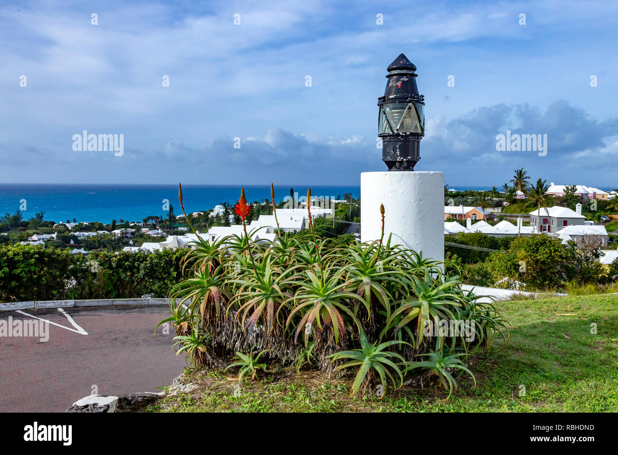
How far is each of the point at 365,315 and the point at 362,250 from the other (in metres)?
0.71

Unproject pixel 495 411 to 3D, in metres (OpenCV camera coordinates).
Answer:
(1.44, 1.43, 3.27)

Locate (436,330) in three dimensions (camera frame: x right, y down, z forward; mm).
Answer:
(1089, 874, 3598)

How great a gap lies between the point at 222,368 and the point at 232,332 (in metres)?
0.39

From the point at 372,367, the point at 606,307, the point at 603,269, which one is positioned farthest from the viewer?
the point at 603,269

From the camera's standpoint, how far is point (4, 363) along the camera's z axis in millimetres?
5359

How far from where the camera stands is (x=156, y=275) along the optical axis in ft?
31.2

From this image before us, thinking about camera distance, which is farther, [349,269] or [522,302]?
[522,302]

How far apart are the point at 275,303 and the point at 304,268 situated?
1.97ft

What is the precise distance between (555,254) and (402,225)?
10558 mm

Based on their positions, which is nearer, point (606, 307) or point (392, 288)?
point (392, 288)

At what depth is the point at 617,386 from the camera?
3.81m

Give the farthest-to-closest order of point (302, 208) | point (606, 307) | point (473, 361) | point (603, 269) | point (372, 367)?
point (302, 208) > point (603, 269) > point (606, 307) > point (473, 361) > point (372, 367)

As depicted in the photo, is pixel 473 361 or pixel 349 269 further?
pixel 473 361

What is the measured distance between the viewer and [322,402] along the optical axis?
3.36m

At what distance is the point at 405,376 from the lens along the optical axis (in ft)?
12.2

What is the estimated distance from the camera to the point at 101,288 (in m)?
9.16

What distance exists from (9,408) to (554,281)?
46.5 feet

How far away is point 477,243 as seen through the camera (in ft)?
107

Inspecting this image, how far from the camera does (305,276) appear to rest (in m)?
3.96

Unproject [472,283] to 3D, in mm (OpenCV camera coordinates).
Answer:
(5423, 1850, 13961)

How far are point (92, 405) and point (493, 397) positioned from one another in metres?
3.28

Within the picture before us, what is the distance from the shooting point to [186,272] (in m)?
9.43
